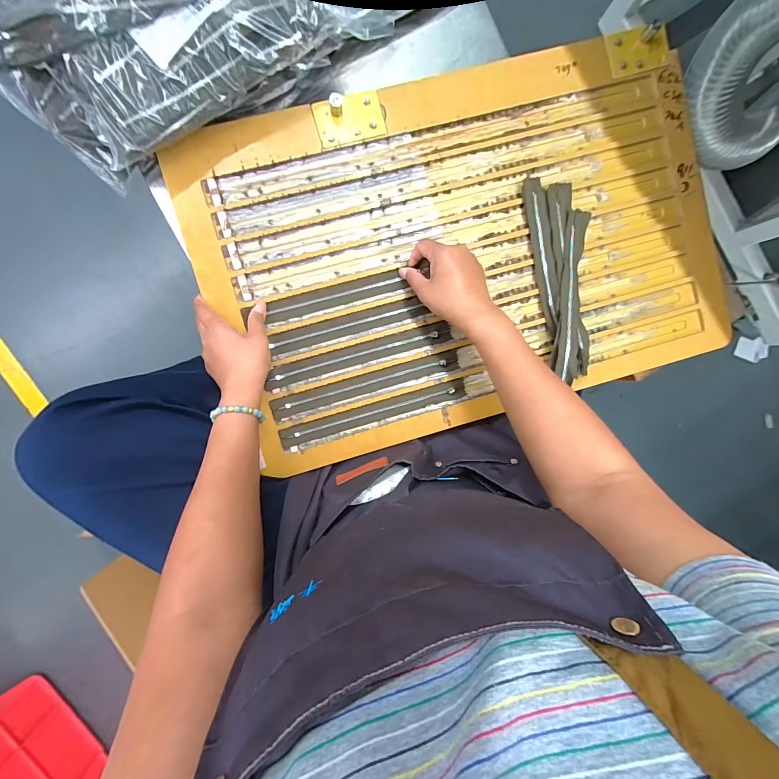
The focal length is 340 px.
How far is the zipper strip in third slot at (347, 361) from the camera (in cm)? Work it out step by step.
Edge pixels: (266, 382), (451, 332)
True size ≈ 25.4 cm
Apparent size = √((451 − 266)² + (382 − 332)²) = 192 px
Depth = focal length × true size / apparent size = 340 × 25.4 / 192 = 45.0 cm
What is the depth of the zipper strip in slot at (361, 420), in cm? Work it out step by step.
Edge pixels: (280, 442), (464, 389)
True size ≈ 26.0 cm
Apparent size = √((464 − 280)² + (442 − 389)²) = 191 px
Depth = focal length × true size / apparent size = 340 × 26.0 / 191 = 46.3 cm
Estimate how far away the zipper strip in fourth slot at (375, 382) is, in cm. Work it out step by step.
Edge pixels: (272, 413), (457, 361)
True size ≈ 25.9 cm
Apparent size = √((457 − 272)² + (413 − 361)²) = 192 px
Depth = focal length × true size / apparent size = 340 × 25.9 / 192 = 45.9 cm
